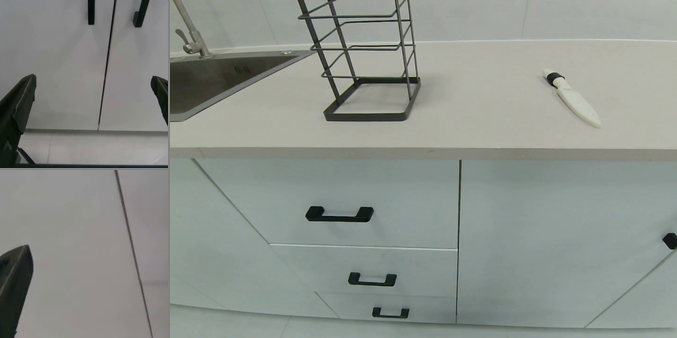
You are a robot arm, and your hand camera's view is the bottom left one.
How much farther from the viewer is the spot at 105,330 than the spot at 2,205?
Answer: The difference in camera distance, the spot at 105,330 minus the spot at 2,205, is 23.1 cm.
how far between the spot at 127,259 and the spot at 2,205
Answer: The segment joining the spot at 127,259 and the spot at 2,205 has a length of 18.2 cm.
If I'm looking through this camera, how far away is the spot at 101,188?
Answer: The scene depth at the spot at 101,188 is 35.0 cm.
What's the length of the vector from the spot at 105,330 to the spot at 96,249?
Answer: The straight-line distance between the spot at 105,330 and the spot at 96,249 is 25.0 cm.
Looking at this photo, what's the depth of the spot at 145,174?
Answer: The spot at 145,174 is at a depth of 32.5 cm.
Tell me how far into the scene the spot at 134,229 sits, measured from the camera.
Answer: Looking through the camera, the spot at 134,229 is about 39.7 cm away.
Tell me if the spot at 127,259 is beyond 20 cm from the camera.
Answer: yes
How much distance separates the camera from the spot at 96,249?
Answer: The spot at 96,249 is at a depth of 43.8 cm.
